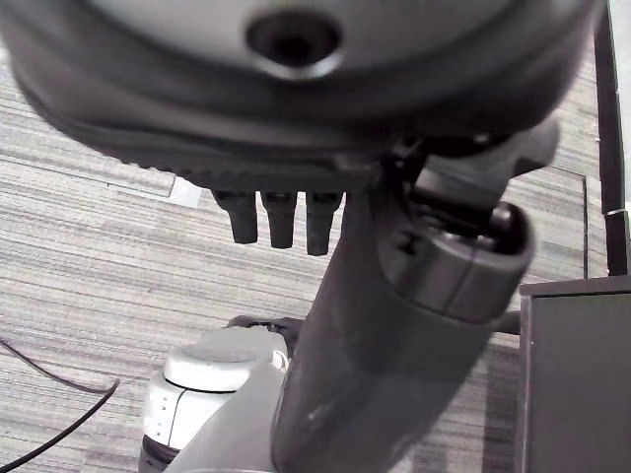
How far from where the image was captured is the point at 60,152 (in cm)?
61.9

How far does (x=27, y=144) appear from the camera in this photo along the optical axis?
0.61 meters

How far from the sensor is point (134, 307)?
1.881 ft

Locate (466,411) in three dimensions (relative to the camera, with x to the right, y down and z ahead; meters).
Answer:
(0.321, 0.355, 0.642)

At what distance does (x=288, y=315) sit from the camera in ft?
2.02

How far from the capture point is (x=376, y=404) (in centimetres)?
7.6

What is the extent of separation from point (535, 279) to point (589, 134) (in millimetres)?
463

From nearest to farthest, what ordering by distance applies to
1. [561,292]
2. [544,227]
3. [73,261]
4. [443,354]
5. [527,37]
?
[527,37] → [443,354] → [561,292] → [73,261] → [544,227]

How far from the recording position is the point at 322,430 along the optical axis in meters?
0.09

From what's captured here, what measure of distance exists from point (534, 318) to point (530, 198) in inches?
19.42

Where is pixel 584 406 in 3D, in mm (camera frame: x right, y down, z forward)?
(283, 170, 314)

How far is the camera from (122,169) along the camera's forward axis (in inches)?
24.85

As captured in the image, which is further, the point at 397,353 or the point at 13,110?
the point at 13,110

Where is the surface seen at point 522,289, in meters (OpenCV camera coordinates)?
(0.290, 0.061, 0.425)

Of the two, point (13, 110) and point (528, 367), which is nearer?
point (528, 367)

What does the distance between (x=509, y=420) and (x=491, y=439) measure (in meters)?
0.06

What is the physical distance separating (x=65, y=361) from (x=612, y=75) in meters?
1.55

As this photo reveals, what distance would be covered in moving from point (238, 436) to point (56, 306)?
56.7cm

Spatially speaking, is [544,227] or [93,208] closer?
[93,208]

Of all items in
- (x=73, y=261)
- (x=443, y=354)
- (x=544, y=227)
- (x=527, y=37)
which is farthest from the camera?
(x=544, y=227)

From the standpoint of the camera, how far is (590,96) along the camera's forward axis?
0.85 meters

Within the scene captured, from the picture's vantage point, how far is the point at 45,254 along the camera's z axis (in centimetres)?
56.9

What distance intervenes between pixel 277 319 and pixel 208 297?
14.6cm
